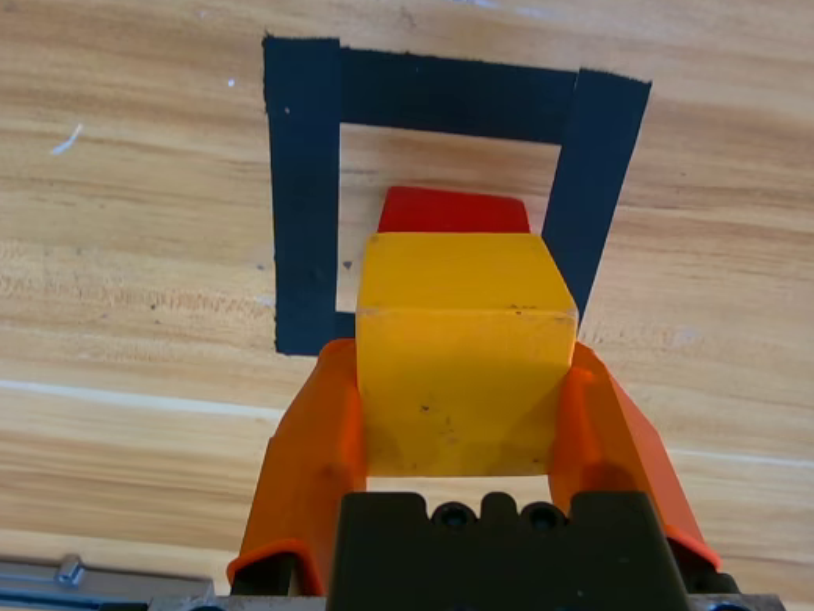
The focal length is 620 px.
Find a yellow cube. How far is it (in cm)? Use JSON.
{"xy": [465, 315], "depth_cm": 11.9}
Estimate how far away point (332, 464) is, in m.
0.104
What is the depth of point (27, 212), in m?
0.189
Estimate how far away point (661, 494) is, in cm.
9.6
